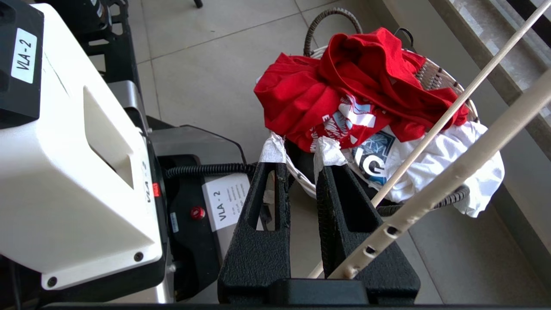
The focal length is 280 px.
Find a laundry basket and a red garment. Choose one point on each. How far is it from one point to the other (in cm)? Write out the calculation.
Laundry basket: at (435, 79), depth ≈ 53.9 cm
Red garment: at (364, 69), depth ≈ 49.7 cm
Offset across the image ≈ 15.1 cm
Depth offset = 53.9 - 49.7 = 4.2 cm
Straight-line distance = sqrt(offset across the image^2 + depth offset^2) = sqrt(15.1^2 + 4.2^2) = 15.7 cm
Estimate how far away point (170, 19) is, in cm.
115.4
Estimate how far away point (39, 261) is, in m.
0.293
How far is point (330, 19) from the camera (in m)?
1.060
